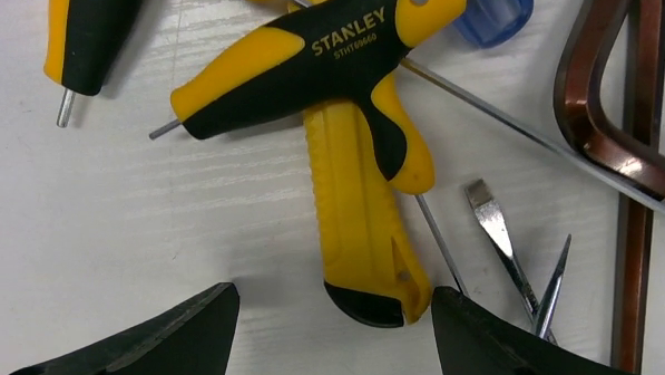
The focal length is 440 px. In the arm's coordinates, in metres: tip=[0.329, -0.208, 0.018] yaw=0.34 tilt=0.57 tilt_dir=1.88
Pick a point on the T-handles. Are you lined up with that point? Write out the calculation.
T-handles: at (345, 42)
Spot straight below the gripper: (335, 294)
Gap right in the picture ≈ 0.004 m
Gap up in the picture ≈ 0.076 m
Picture right, in the arm's axes = (cos(yaw), sin(yaw)) = (cos(0.34), sin(0.34)) = (0.943, 0.333)
Picture up, in the arm's axes = (-sin(yaw), cos(yaw)) = (-0.333, 0.943)
Move = gap right × picture right + gap up × picture up = 0.004 × (0.943, 0.333) + 0.076 × (-0.333, 0.943) = (-0.022, 0.073) m
Goal = tip + move = (0.329, -0.208) + (-0.022, 0.073) = (0.307, -0.135) m
Distance to move = √((-0.022)² + 0.073²) = 0.076 m
Lined up (within 0.02 m)? 0.076 ≥ 0.02, so no
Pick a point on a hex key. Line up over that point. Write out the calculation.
Hex key: at (624, 137)
Spot straight below the gripper: (335, 294)
Gap right in the picture ≈ 0.081 m
Gap up in the picture ≈ 0.054 m
Picture right, in the arm's axes = (cos(yaw), sin(yaw)) = (cos(0.34), sin(0.34)) = (0.943, 0.333)
Picture up, in the arm's axes = (-sin(yaw), cos(yaw)) = (-0.333, 0.943)
Move = gap right × picture right + gap up × picture up = 0.081 × (0.943, 0.333) + 0.054 × (-0.333, 0.943) = (0.058, 0.078) m
Goal = tip + move = (0.329, -0.208) + (0.058, 0.078) = (0.387, -0.130) m
Distance to move = √(0.058² + 0.078²) = 0.097 m
Lined up before moving (within 0.02 m)? 0.097 ≥ 0.02, so no
